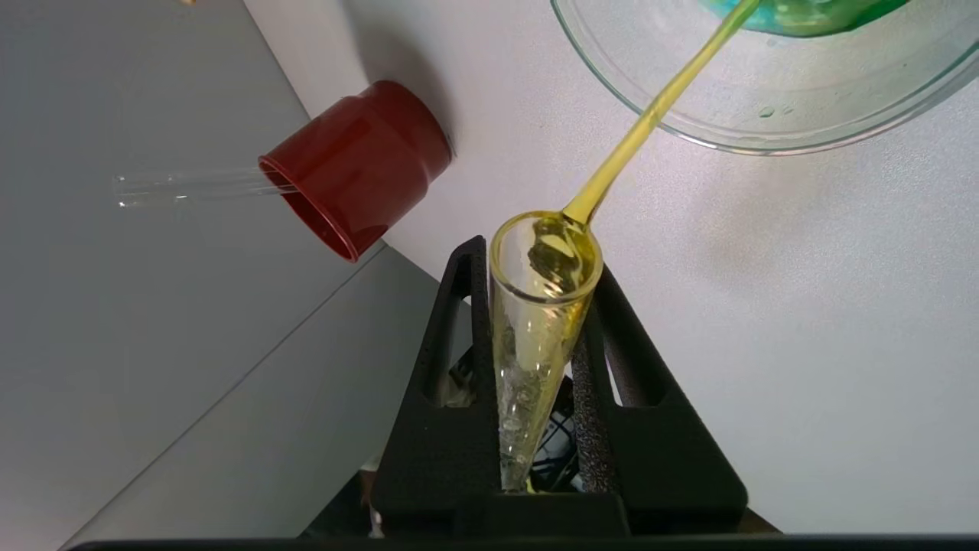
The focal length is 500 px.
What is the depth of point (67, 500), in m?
0.48
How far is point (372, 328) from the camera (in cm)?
72.8
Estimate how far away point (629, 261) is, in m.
0.26
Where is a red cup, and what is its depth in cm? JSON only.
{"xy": [362, 159], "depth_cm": 27.6}
